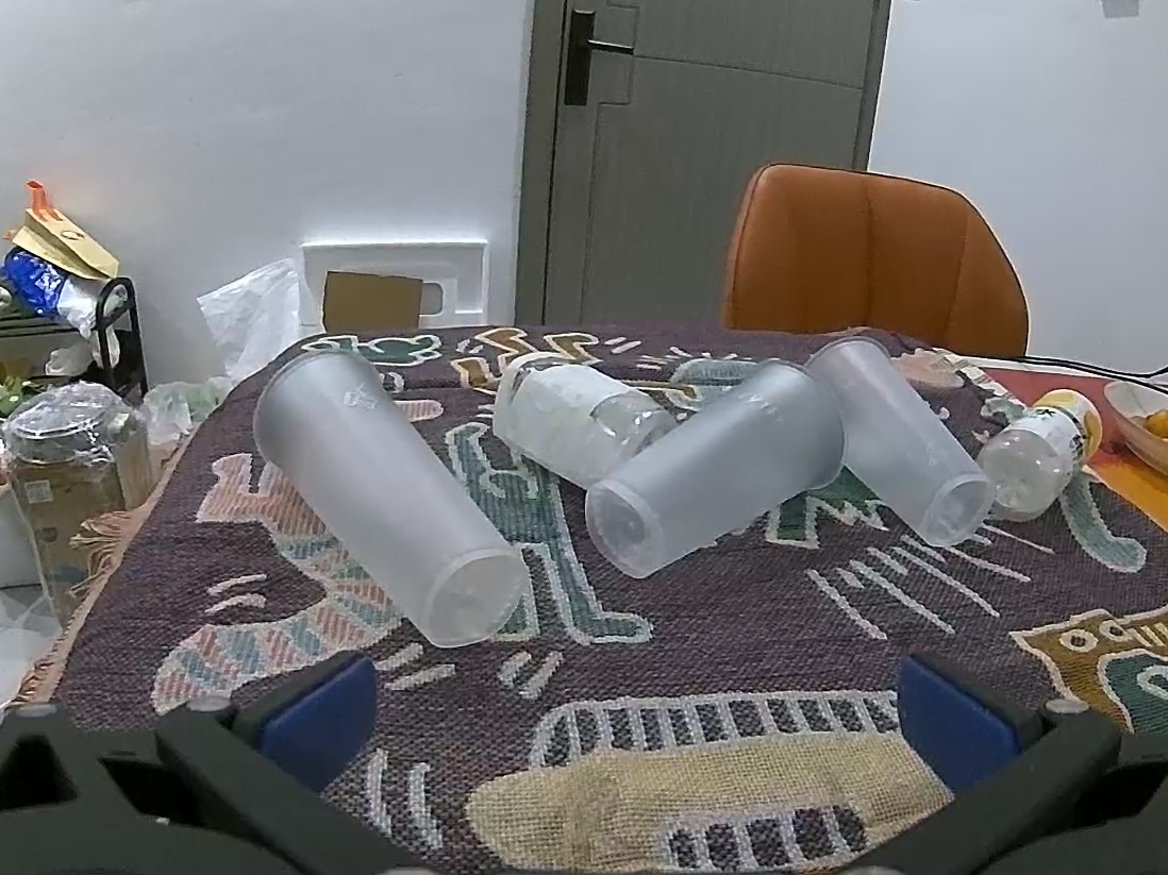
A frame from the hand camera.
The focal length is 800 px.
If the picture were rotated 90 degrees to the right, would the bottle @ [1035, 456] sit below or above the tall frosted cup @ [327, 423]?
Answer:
below
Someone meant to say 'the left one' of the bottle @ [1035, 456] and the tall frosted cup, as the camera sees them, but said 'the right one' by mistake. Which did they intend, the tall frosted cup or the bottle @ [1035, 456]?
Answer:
the tall frosted cup
